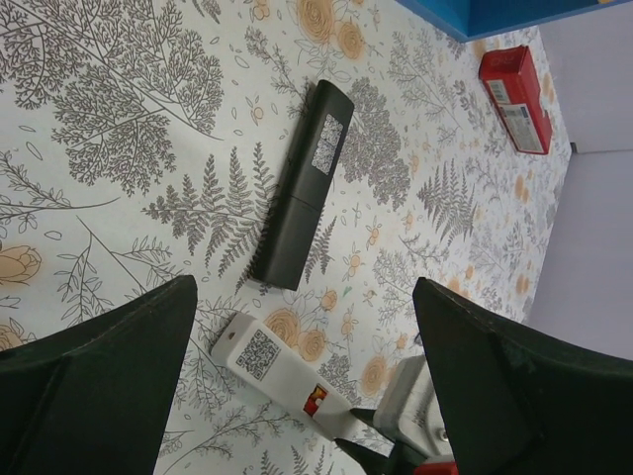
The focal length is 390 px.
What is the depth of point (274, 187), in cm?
27.2
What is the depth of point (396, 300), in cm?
40.4
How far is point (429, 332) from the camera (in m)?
0.135
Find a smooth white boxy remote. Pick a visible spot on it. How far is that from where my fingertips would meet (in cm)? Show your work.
Where the fingertips would meet: at (305, 288), depth: about 14.9 cm
Smooth white boxy remote: at (247, 348), depth: about 24.5 cm
Forward = object depth - fingertip depth = 24.5 - 14.9 = 9.6 cm
Right of the fingertips: about -3.7 cm
Down from the fingertips: about 5.0 cm
Straight-line distance = sqrt(forward^2 + right^2 + down^2) = sqrt(9.6^2 + (-3.7)^2 + 5.0^2) = 11.4 cm
